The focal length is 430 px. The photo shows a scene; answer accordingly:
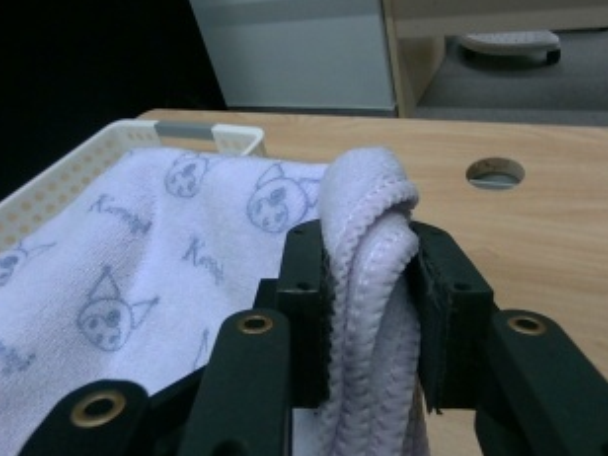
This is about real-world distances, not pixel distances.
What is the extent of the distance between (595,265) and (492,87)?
1505 mm

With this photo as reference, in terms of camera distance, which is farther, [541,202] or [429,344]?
[541,202]

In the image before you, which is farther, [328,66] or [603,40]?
[603,40]

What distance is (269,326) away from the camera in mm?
69

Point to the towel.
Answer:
[107, 279]

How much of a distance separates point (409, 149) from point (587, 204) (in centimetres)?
17.2

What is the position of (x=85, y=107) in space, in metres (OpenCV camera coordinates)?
(-0.669, -0.371, 1.352)

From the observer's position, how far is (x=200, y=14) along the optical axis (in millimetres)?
1593

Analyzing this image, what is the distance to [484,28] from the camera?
123.6cm

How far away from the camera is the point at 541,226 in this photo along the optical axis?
0.32 metres

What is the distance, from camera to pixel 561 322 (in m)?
0.26

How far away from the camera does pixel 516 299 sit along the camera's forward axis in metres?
0.28

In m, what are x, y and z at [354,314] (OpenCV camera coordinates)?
(0.010, 0.017, 0.082)

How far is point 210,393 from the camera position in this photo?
0.06 meters

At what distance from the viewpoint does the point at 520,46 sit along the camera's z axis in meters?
1.59

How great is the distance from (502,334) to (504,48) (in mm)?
1858

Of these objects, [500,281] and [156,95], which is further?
[156,95]

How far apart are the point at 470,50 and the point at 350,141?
5.526ft
